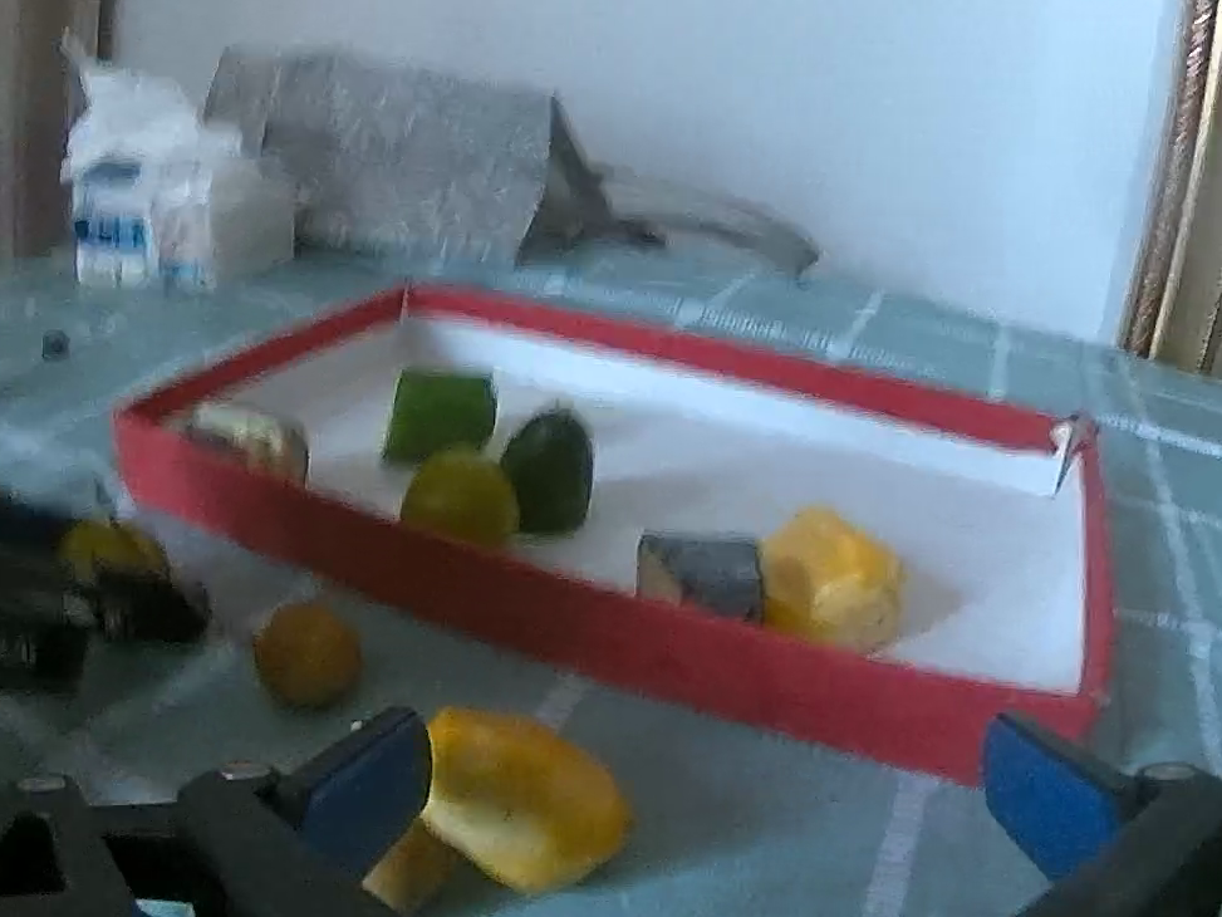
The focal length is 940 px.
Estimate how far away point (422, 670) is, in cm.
23.7
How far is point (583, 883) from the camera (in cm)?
18.2
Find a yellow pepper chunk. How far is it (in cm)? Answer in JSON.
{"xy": [515, 797], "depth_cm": 16.4}
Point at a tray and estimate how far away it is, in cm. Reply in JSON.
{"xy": [710, 435], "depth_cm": 38.8}
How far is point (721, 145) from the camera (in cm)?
83.0
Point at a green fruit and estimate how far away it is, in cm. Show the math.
Pixel: (549, 457)
Endpoints: (536, 416), (569, 532)
Size in pixels = √((569 − 536)² + (532 − 416)²) = 121 px
True size ≈ 3.9 cm
Depth = focal length × true size / size in pixels = 940 × 3.9 / 121 = 30.3 cm
